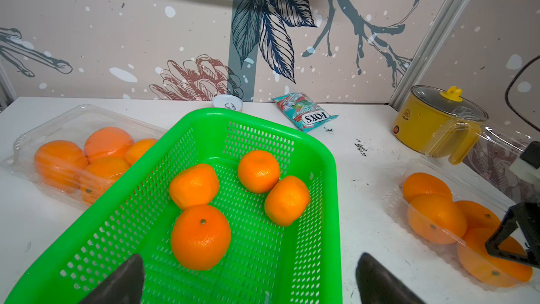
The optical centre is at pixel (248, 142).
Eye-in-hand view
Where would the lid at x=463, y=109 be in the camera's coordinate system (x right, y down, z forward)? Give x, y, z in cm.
(51.7, -7.0, 52.1)

